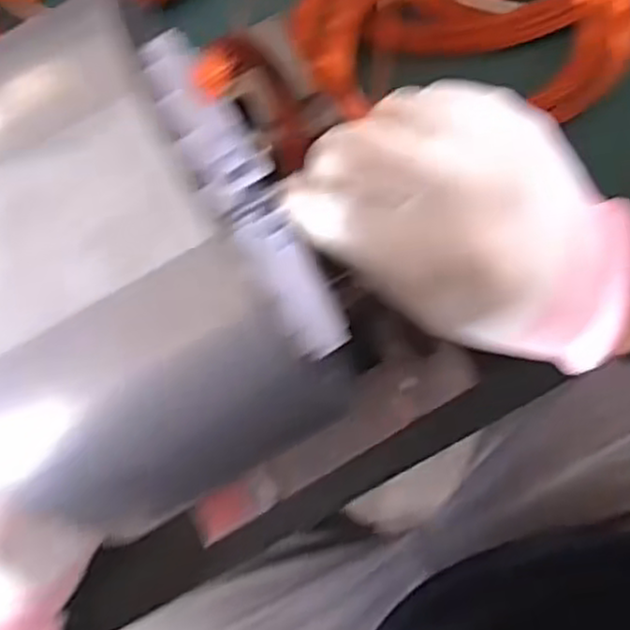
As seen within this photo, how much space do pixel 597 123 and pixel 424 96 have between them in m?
0.233

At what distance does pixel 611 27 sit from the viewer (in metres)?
0.321

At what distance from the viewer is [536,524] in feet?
1.530

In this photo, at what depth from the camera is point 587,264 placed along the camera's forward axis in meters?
0.262

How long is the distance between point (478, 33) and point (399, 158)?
0.469 feet

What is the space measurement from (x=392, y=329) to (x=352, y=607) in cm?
27.2

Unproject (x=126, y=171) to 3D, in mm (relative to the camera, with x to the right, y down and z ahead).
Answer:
(-42, -34, 170)

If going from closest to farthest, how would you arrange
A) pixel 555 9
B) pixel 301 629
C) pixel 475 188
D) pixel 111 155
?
pixel 111 155
pixel 475 188
pixel 555 9
pixel 301 629

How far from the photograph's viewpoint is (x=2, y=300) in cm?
17.6

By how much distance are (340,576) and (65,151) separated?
42.4cm

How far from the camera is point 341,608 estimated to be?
0.524 m

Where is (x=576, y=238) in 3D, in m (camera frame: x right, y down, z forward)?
(0.098, -0.029, 0.261)

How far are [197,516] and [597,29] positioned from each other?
28.9cm

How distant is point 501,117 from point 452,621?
31.4cm

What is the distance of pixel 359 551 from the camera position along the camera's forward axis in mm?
537

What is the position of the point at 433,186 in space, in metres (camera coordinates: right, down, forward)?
(0.040, -0.043, 0.238)

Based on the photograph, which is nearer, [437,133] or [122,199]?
[122,199]

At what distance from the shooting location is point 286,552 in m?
0.534

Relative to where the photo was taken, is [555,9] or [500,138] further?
[555,9]

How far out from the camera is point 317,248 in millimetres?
269

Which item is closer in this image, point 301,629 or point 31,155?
point 31,155

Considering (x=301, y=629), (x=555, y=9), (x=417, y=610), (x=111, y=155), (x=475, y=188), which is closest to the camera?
(x=111, y=155)

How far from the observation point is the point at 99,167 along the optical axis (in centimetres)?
17.2
